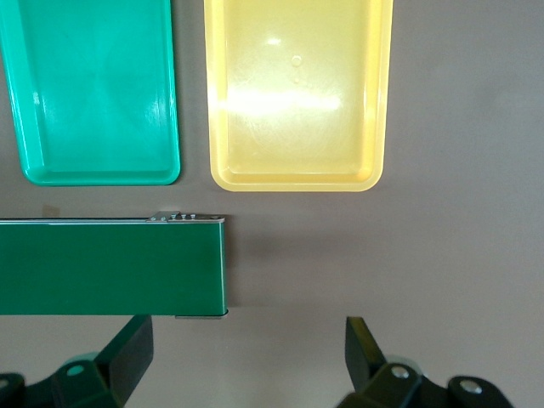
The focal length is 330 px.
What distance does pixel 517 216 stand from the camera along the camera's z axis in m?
0.541

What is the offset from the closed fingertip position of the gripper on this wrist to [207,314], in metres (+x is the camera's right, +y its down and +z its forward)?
(-0.093, 0.112, 0.351)

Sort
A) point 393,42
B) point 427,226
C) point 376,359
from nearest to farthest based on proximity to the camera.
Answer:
point 376,359 < point 393,42 < point 427,226

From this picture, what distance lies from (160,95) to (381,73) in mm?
336

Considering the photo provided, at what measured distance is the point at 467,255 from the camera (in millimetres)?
557

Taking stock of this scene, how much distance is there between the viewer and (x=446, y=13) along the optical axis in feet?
1.571

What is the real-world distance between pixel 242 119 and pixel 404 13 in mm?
285

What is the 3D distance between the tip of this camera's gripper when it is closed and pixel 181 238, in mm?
349

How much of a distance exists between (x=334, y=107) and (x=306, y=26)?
0.410 feet

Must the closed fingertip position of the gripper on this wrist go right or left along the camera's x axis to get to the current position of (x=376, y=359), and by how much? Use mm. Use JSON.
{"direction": "right", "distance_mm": 47}

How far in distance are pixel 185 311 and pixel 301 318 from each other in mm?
204

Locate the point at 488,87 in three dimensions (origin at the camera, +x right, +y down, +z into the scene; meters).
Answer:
(0.328, -0.181, 0.499)

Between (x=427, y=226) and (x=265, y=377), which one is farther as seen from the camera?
(x=265, y=377)

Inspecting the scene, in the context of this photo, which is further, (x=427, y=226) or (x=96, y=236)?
(x=427, y=226)

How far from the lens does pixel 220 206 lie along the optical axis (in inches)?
21.49

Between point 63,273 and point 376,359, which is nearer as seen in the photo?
point 376,359

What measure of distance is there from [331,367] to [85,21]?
0.707 m

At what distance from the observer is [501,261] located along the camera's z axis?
1.831ft

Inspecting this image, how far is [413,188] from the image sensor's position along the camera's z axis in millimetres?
534

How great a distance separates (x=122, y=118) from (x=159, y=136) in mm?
64

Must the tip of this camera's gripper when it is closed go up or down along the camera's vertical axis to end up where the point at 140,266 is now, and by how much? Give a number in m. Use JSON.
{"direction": "down", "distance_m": 0.033}

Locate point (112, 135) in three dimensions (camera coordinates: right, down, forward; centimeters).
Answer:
(-25.9, -11.2, 52.5)

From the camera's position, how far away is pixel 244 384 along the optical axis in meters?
0.617

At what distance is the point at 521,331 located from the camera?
58.5 centimetres

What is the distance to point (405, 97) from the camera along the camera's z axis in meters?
0.504

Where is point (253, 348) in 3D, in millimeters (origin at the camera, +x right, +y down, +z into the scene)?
(-38, 261, 600)

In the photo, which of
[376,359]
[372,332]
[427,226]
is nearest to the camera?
[376,359]
